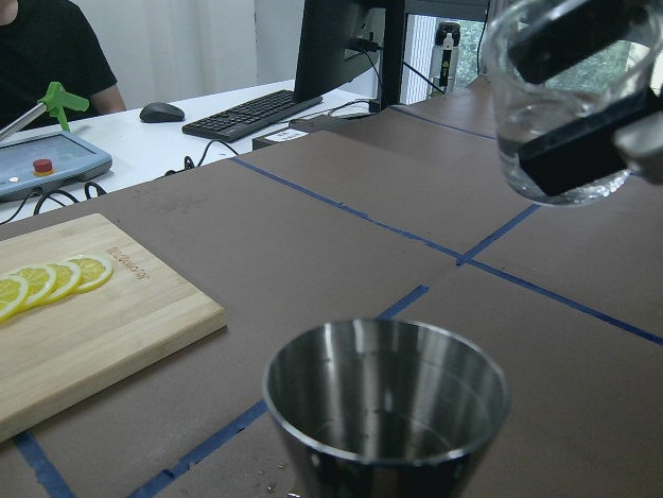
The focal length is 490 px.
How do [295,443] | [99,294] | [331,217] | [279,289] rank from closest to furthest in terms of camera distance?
[295,443]
[99,294]
[279,289]
[331,217]

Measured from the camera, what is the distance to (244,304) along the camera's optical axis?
0.435 meters

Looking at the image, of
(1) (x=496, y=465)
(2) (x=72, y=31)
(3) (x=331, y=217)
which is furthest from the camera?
(2) (x=72, y=31)

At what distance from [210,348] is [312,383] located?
0.887 ft

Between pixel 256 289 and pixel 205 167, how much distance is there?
1.037ft

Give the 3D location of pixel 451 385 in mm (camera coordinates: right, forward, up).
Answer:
(32, 131, -36)

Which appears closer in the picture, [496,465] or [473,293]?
[496,465]

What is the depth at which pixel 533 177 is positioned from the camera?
143 mm

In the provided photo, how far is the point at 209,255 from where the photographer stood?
1.651ft

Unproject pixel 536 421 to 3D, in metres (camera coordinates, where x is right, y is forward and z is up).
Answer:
(0.138, 0.332, -0.116)

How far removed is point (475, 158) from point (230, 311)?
1.672ft

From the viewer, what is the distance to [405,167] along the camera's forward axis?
2.408 feet

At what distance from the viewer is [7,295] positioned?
387 millimetres

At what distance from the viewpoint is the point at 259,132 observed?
118.8 centimetres

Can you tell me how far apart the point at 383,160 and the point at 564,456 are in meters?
0.521

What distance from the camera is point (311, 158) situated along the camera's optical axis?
0.751 m

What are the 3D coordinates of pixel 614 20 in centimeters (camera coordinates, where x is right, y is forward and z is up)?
(7.2, 12.5, 5.8)

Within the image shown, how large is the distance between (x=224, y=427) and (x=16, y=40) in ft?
4.313

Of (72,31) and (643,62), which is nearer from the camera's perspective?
(643,62)

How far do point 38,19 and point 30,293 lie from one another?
1.174 meters

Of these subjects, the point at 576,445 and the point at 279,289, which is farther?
the point at 279,289

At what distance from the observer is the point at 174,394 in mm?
342

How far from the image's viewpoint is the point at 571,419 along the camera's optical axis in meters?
0.334
